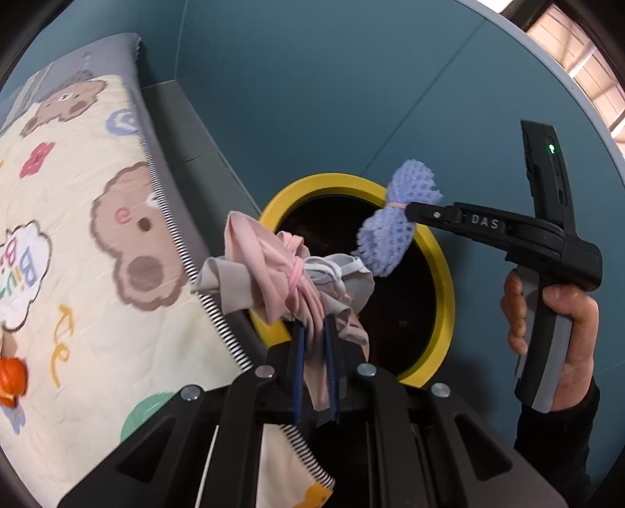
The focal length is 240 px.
Taking depth into account, what's the distance between point (386,355) and point (219,180) (cm)?
Answer:
87.0 centimeters
what is distance of point (219,180) to the camera
Measure in cm.
Answer:
86.4 centimeters
Depth of point (409,170) from the viewer (cm)?
Answer:
21.6 centimeters
Tell me the distance from the camera to point (154,113). Measure in cm.
Answer:
87.6 centimeters
Please give distance of point (409,170) from point (458,83). Measure in cm.
Answer:
20.6 centimeters
closest to cam between point (116,299) and point (130,166)?
Answer:
Point (116,299)
